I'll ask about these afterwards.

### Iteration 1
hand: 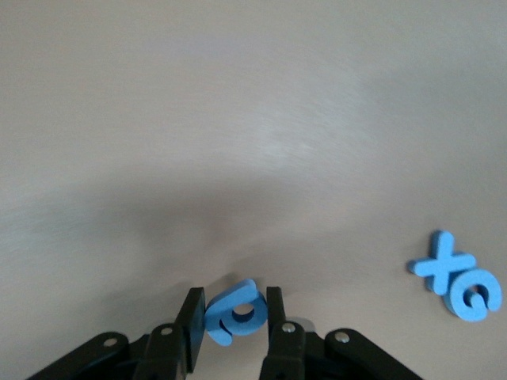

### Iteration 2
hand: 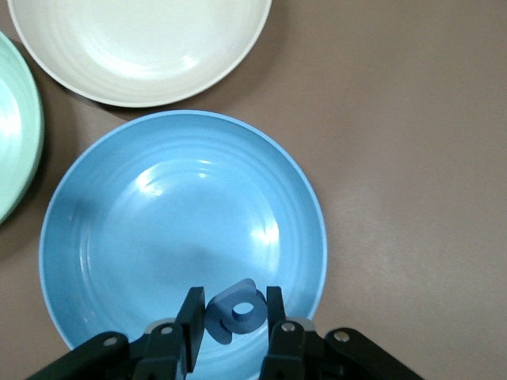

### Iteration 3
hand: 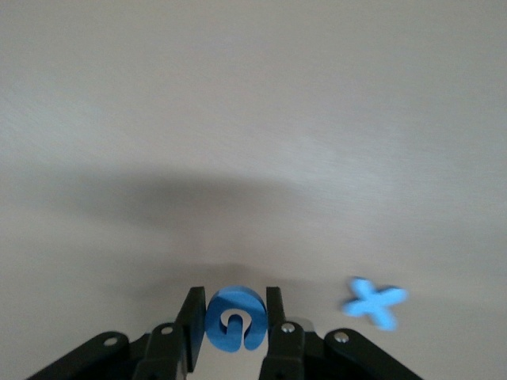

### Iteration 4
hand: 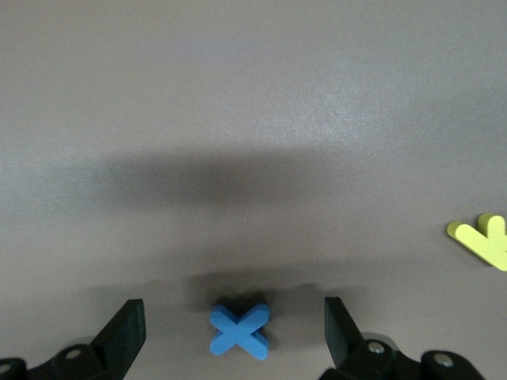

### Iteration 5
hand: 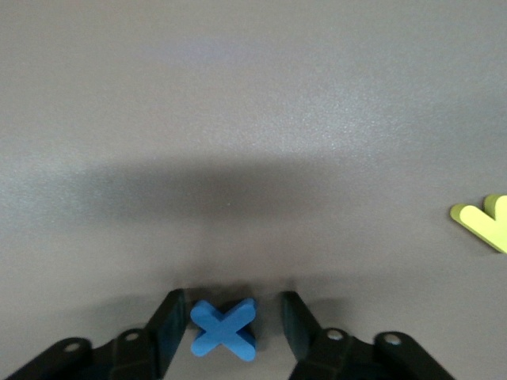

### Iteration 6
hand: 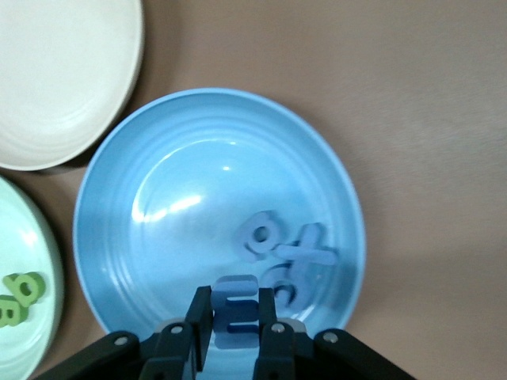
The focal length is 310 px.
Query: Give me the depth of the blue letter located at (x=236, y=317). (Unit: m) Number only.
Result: 0.143
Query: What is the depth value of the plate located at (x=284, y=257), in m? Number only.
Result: 0.197
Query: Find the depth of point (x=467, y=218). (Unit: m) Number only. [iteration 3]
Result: 0.197
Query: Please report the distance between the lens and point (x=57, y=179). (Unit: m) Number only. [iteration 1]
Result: 0.167
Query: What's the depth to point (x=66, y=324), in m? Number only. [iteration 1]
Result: 0.172
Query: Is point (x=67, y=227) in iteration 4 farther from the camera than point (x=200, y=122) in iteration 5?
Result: yep
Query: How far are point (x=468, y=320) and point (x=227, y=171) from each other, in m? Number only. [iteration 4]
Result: 0.149
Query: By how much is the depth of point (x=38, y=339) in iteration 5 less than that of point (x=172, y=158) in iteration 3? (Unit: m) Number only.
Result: 0.044
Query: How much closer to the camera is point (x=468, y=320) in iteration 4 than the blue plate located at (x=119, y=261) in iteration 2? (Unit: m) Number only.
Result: 0.068
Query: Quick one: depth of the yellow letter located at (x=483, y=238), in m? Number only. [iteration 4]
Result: 0.148
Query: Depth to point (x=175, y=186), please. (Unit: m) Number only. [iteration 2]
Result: 0.235
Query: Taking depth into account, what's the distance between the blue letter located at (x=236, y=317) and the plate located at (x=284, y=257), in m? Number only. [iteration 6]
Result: 0.064
